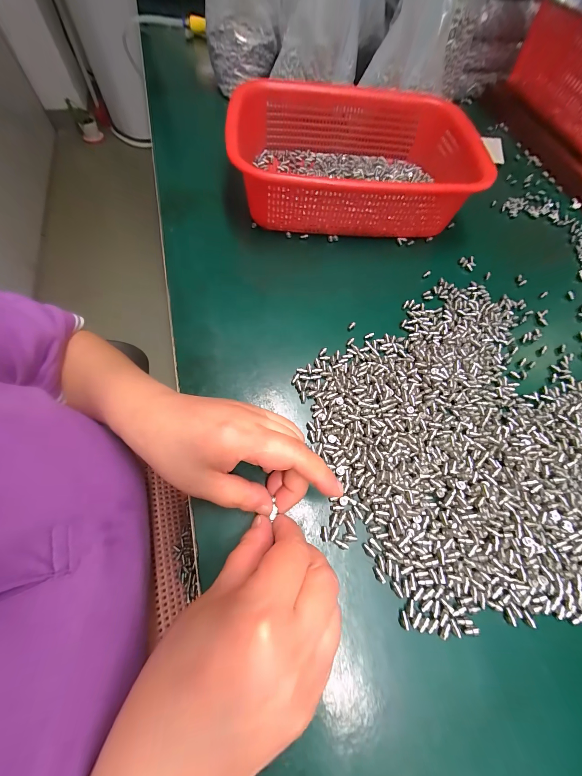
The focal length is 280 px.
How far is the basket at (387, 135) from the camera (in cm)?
34.9
